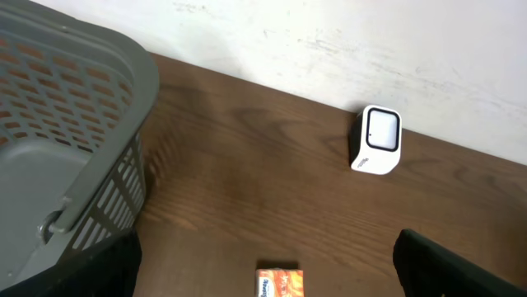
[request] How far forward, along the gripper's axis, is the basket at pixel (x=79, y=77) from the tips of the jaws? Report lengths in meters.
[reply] Approx. 0.225 meters
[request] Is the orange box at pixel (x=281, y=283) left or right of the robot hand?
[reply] Right
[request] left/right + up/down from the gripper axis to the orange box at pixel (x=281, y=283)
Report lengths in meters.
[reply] Right 0.024 meters and down 0.288 meters
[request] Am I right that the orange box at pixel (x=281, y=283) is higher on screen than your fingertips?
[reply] No
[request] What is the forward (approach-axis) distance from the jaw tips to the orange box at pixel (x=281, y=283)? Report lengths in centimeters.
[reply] Approx. 20.2 centimeters
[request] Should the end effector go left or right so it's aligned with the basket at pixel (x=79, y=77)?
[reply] Left
